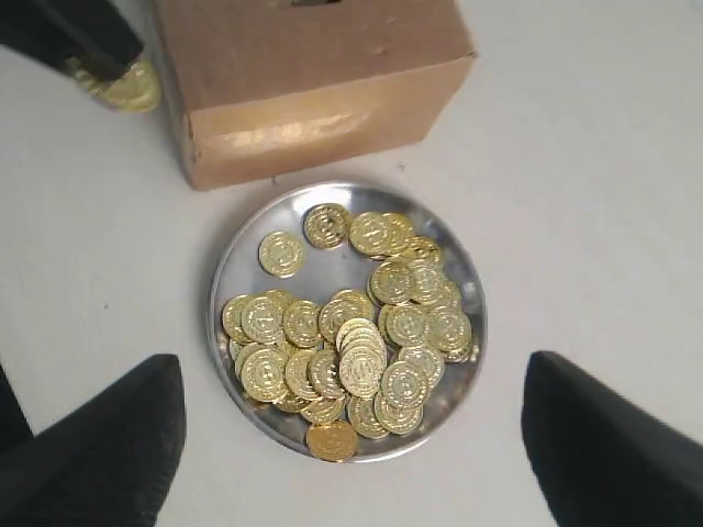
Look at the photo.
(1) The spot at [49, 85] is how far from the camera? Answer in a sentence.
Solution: I'd say 436 mm.
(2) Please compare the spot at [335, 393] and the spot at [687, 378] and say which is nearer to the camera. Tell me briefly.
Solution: The spot at [335, 393], it seems.
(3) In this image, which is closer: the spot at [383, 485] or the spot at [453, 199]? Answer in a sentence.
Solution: The spot at [383, 485] sits closer.
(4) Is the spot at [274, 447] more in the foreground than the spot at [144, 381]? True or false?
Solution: false
